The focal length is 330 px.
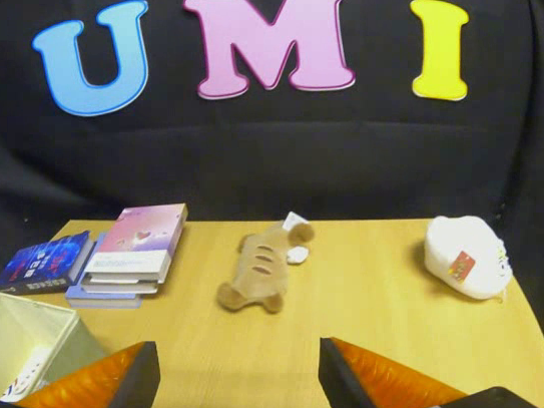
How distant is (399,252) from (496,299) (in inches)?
9.52

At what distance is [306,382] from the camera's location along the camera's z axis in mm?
402

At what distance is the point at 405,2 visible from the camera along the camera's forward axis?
0.551 m

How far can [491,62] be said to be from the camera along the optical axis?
1.980ft

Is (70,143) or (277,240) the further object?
(70,143)

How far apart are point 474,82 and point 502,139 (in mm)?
200

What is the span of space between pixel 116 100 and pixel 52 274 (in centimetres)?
48.7

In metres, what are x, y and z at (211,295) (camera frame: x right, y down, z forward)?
(-0.109, 0.194, 0.579)

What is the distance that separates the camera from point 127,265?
532mm

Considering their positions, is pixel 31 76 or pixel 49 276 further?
pixel 31 76

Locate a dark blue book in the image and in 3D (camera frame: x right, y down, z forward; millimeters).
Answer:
(46, 262), at (-494, 144, 592)

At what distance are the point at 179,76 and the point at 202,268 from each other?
1.601 feet

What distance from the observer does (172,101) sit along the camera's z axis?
70.5 centimetres

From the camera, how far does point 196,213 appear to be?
34.39 inches

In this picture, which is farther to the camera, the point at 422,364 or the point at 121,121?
the point at 121,121

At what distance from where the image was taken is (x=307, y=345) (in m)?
0.464

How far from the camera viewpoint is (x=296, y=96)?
694 millimetres

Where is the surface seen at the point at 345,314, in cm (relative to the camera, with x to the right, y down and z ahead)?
(12.7, 21.1, 51.7)
